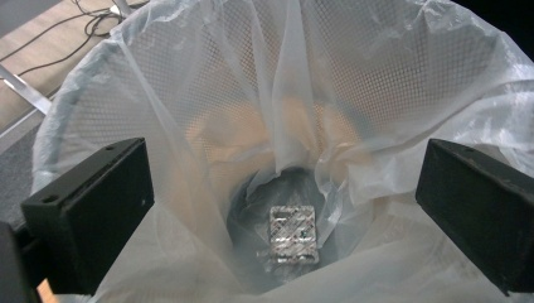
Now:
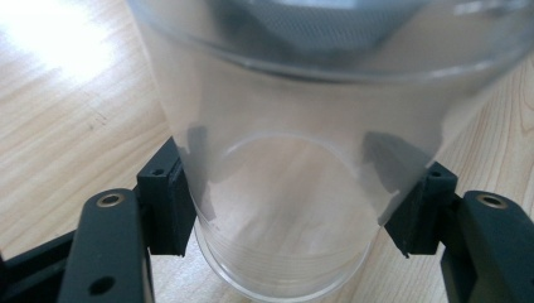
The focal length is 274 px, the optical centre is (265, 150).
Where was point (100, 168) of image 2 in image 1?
out of view
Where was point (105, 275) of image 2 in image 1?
on the gripper
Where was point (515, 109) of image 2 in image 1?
out of view
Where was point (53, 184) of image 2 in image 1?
out of view
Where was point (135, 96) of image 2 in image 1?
out of view
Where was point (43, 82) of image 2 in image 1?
out of view
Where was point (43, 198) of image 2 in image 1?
out of view
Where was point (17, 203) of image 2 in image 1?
out of view
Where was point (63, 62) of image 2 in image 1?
out of view
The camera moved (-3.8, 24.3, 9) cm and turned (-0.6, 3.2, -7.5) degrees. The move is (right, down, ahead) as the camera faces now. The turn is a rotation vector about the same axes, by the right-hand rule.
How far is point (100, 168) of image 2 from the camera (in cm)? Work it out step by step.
Match in image 1: out of view, so can't triangulate
Estimated depth ~ 18.2 cm
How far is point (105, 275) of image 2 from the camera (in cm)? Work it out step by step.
Match in image 1: it moves with the camera, so can't triangulate
Estimated depth ~ 5.1 cm
